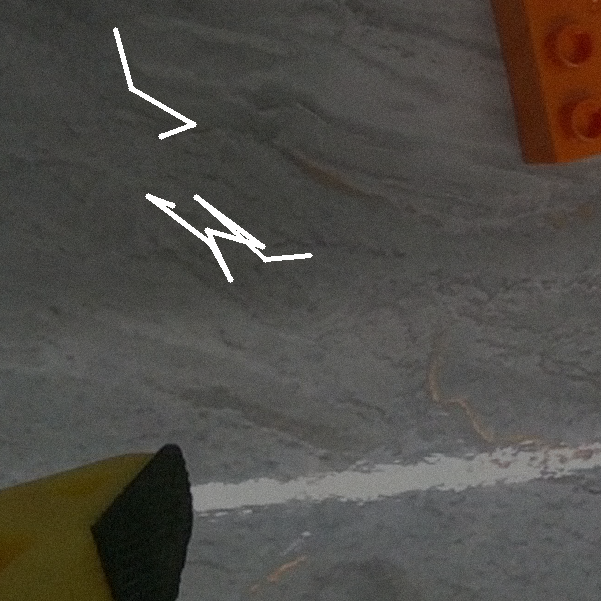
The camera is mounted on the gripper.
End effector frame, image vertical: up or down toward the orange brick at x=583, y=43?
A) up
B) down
A
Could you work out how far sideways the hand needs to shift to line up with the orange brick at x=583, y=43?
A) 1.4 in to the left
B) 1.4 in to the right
B
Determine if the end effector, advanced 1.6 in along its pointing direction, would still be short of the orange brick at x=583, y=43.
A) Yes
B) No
A
